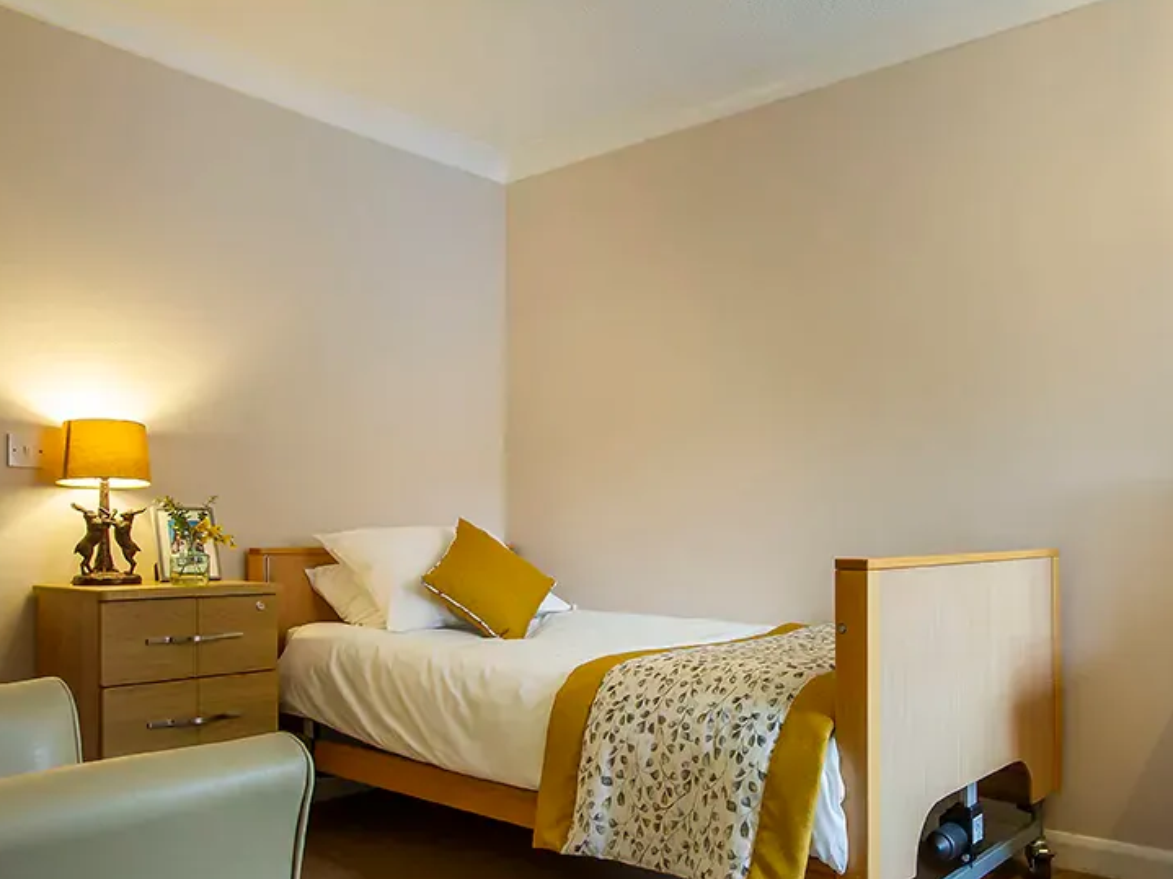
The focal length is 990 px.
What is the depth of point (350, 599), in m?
3.41
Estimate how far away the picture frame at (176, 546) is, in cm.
306.6
